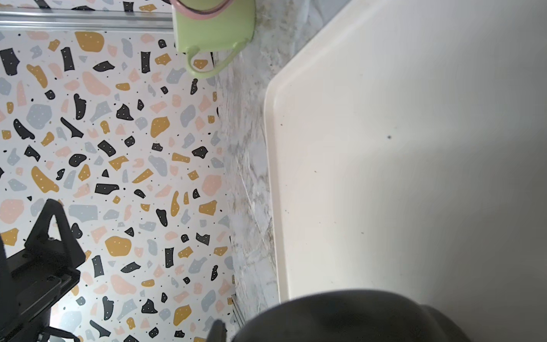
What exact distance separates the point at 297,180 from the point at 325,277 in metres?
0.088

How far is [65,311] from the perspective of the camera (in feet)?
1.976

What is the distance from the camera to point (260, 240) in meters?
0.418

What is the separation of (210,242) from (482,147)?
0.702 meters

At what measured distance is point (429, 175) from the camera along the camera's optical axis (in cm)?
13.4

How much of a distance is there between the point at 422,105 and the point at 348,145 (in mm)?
58

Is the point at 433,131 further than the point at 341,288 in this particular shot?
No

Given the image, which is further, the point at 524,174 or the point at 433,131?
the point at 433,131

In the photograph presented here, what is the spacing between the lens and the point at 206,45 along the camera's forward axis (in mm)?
341

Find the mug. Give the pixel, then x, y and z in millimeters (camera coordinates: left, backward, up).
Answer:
(212,25), at (78, -327, 169)

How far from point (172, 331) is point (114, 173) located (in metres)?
0.448

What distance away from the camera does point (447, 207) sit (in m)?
0.127

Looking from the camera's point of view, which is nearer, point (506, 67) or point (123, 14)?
point (506, 67)

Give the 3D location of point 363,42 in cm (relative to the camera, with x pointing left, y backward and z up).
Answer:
(-5.3, -16.8, 7.2)

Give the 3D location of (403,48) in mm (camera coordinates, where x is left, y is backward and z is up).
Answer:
(-64, -143, 57)

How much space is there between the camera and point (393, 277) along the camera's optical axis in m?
0.159

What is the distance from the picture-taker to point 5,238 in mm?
565

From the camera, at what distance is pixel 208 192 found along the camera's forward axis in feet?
2.389
